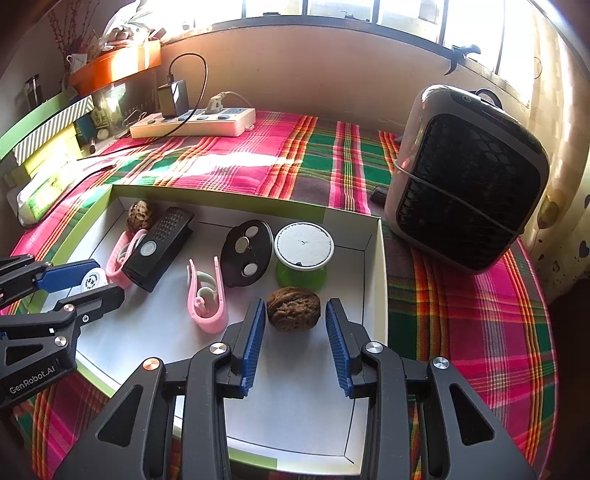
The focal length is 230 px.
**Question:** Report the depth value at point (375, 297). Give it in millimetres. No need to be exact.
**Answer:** Approx. 121 mm

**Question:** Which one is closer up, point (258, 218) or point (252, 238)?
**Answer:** Point (252, 238)

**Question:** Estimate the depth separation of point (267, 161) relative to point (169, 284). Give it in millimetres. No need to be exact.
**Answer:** Approx. 112 mm

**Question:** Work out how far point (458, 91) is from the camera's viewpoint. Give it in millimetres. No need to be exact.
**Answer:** Approx. 89 mm

